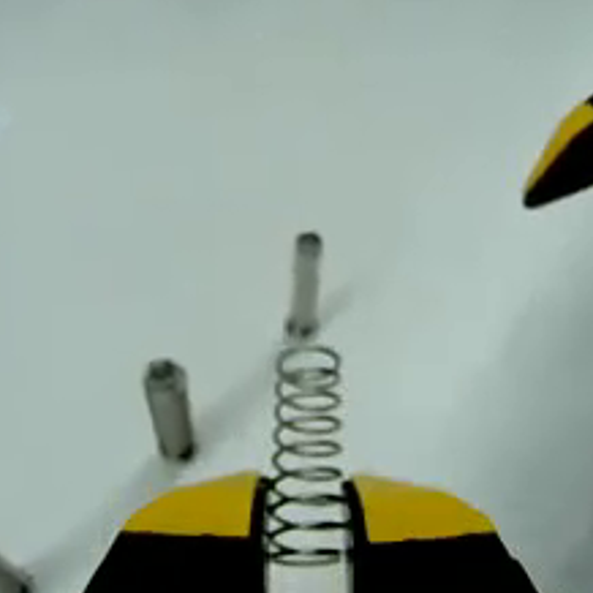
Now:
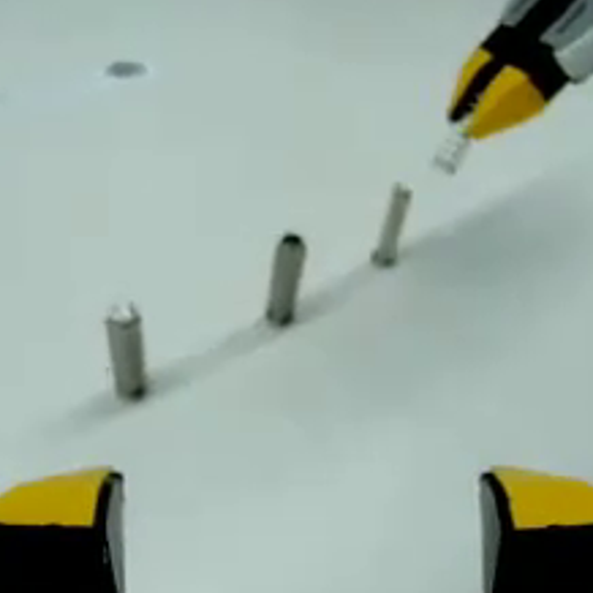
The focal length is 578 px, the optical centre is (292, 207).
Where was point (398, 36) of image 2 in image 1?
[280, 15]
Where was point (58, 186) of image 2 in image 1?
out of view
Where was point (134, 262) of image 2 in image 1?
out of view
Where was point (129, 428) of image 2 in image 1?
out of view
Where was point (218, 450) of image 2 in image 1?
out of view
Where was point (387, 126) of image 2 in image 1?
[280, 133]
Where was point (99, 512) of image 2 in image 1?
on the gripper
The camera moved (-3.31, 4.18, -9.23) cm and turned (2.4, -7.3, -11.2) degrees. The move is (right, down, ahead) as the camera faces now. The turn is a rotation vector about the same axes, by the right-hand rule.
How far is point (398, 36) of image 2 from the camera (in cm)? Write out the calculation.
Same point in image 1: (280, 15)
Lens distortion: too large to triangulate
Depth by eye ≈ 74.9 cm
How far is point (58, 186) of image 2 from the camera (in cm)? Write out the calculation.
Same point in image 1: out of view, so can't triangulate
Depth by eye ≈ 38.9 cm
